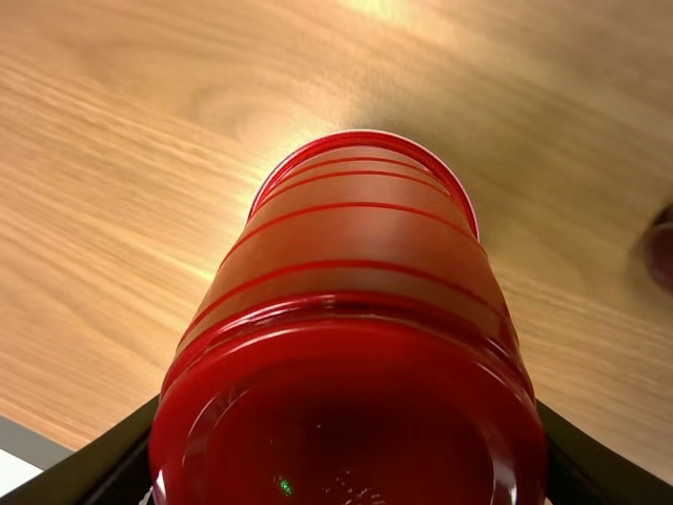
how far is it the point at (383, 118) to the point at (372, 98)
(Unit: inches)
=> 0.4 inches
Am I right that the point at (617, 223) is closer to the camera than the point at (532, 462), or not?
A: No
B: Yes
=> A
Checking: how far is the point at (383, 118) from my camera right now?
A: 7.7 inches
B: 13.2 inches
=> A
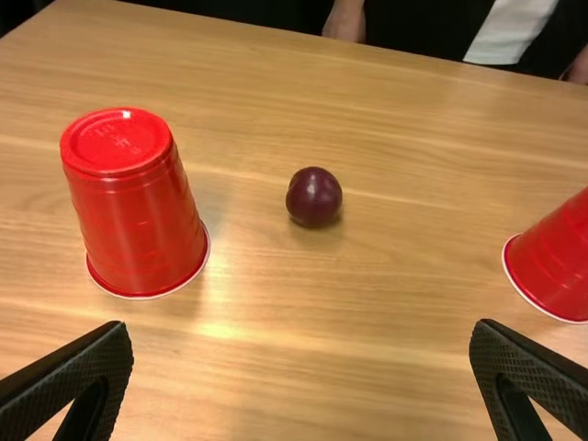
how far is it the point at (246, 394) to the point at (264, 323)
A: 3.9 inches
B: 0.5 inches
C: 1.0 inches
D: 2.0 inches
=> D
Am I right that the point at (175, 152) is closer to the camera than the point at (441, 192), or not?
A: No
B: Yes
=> B
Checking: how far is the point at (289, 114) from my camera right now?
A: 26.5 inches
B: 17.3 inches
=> B
